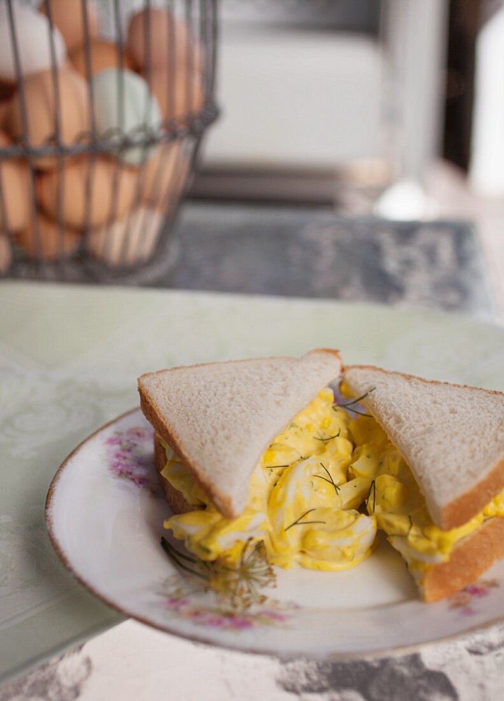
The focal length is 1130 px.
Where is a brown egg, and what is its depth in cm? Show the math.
Position in the image: (79, 191)
Opposite edges: (37, 196), (136, 187)
Apparent size = sqrt((136 - 37)^2 + (196 - 187)^2) = 99 px
Real size: about 5.6 cm
Distance = focal length * real size / apparent size = 1130 * 5.6 / 99 = 63.9 cm
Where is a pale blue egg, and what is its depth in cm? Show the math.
Position in the image: (125, 111)
Opposite edges: (110, 68), (143, 160)
Apparent size = sqrt((143 - 110)^2 + (160 - 68)^2) = 98 px
Real size: about 5.4 cm
Distance = focal length * real size / apparent size = 1130 * 5.4 / 98 = 62.3 cm
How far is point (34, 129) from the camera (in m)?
0.595
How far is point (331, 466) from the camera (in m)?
0.370
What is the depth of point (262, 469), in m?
0.362
